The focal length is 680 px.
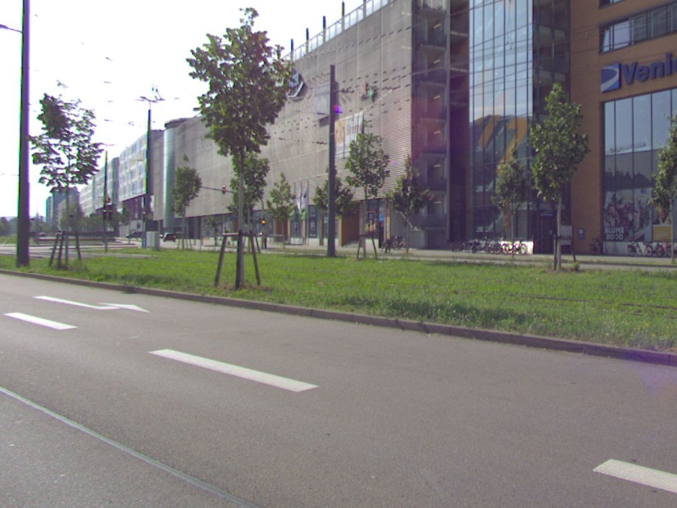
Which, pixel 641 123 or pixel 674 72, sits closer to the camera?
pixel 674 72

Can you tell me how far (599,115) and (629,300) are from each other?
34.3 m

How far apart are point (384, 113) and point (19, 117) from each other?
4266 centimetres

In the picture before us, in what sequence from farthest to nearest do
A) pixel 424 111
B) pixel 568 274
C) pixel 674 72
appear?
pixel 424 111 → pixel 674 72 → pixel 568 274

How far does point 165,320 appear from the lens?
11631 mm

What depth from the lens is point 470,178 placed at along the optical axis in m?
59.3

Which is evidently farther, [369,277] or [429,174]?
[429,174]

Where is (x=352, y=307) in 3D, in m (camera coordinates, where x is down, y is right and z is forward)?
(0.84, 0.27, 11.31)

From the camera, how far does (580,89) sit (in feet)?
152

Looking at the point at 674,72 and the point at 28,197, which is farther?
the point at 674,72

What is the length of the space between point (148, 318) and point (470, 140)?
50.9 m

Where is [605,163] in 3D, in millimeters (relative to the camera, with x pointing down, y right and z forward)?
(-6062, 18443, 44397)

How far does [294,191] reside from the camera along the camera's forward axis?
7881cm

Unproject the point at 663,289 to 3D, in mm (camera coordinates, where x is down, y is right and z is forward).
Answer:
(949, 8523, 16798)

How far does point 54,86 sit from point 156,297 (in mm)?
12054

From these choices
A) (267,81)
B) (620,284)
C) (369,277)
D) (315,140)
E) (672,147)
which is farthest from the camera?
(315,140)

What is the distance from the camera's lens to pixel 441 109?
193 feet

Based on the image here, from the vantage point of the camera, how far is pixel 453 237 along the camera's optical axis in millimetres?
61966

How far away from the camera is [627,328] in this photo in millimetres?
8898

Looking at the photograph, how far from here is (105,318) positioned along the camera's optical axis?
12298mm

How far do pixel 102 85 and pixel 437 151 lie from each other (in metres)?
36.5

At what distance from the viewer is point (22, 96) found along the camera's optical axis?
26466 mm

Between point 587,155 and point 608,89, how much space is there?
77.1ft
